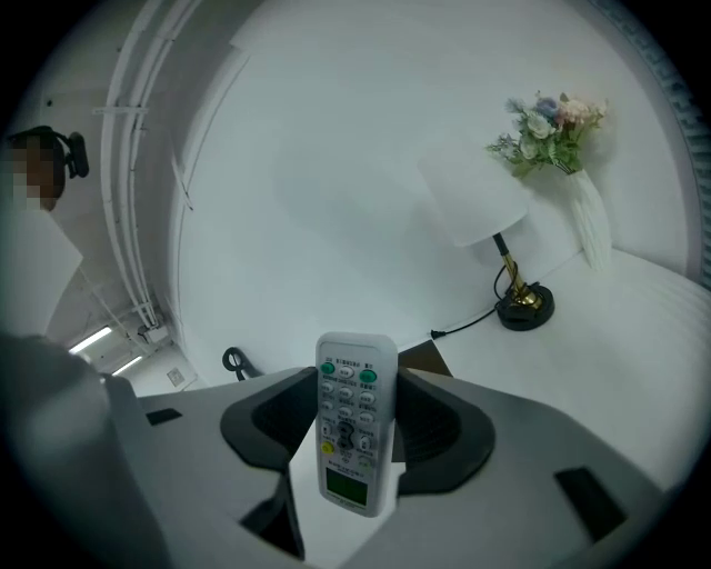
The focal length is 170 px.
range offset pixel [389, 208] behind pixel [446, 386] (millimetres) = 333
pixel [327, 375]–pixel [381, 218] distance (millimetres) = 405
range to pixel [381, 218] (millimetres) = 416
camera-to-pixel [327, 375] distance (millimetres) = 93
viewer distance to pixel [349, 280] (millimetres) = 517
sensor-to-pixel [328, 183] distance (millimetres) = 434
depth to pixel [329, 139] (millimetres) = 383
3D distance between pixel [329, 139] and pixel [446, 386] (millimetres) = 572
